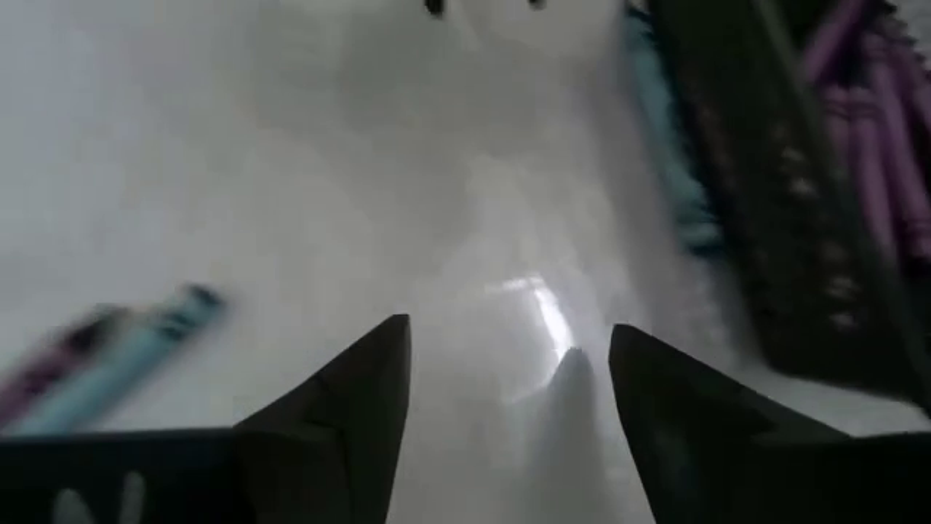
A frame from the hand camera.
the black basket seen at (x=835, y=325) horizontal side vs hand	Right.
EE vertical move in image to aim at the purple crayon seen at (x=904, y=175)	Up.
the purple crayon seen at (x=904, y=175) lateral displacement	Right 12 centimetres.
the purple crayon seen at (x=904, y=175) distance to camera	14 centimetres.
